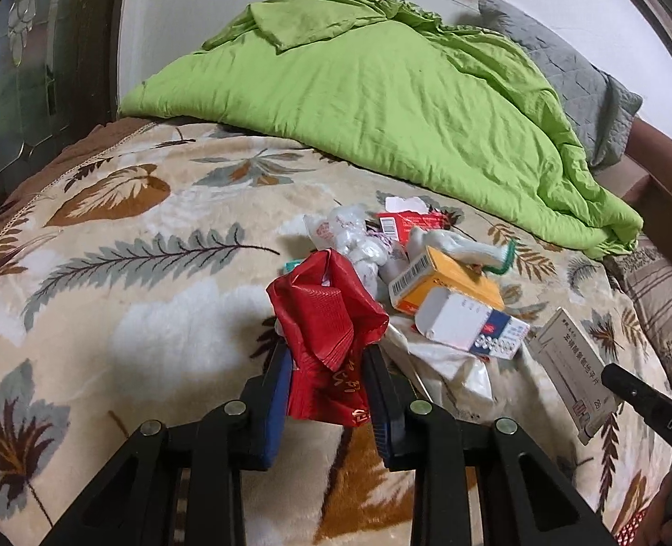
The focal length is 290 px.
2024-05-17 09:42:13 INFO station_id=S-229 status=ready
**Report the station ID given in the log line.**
S-229

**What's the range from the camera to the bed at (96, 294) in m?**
about 0.170 m

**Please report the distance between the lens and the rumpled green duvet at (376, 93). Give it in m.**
about 0.438 m

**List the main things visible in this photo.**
There is a bed with a leaf-patterned cover, a green duvet, a grey pillow, a red wrapper, small boxes, crumpled plastic and dark gripper jaws.

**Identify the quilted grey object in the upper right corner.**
It looks like a grey quilted pillow or cushion.

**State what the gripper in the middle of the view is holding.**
A crumpled red wrapper

